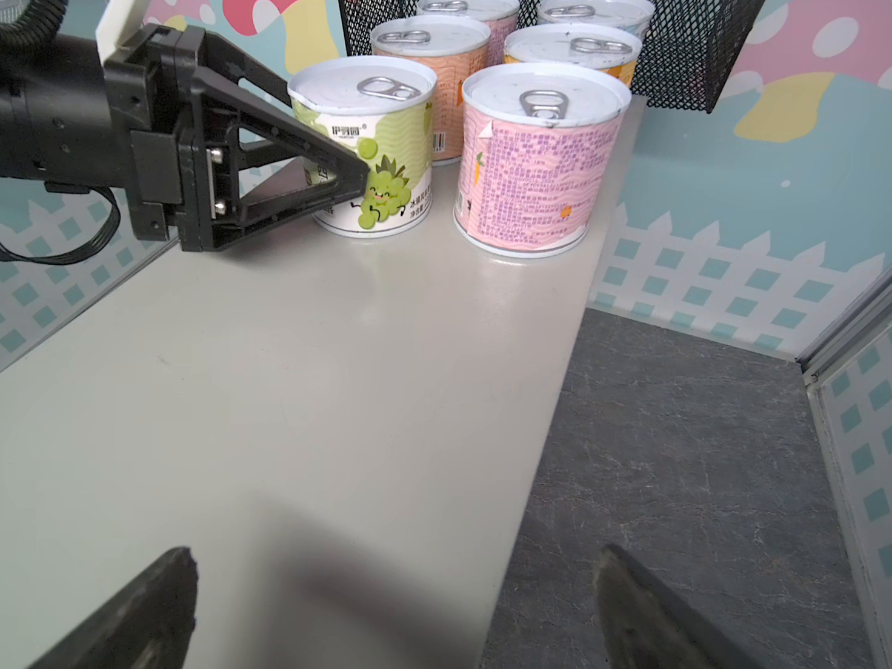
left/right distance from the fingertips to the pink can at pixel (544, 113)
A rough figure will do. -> 7 centimeters right
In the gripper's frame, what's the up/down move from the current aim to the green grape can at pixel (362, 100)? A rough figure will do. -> 10 centimeters up
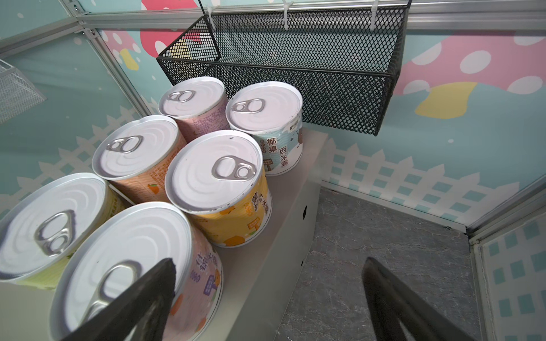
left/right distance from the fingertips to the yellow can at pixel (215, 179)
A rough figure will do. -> 4 centimeters left
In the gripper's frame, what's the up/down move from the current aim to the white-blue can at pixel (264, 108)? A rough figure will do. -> 5 centimeters up
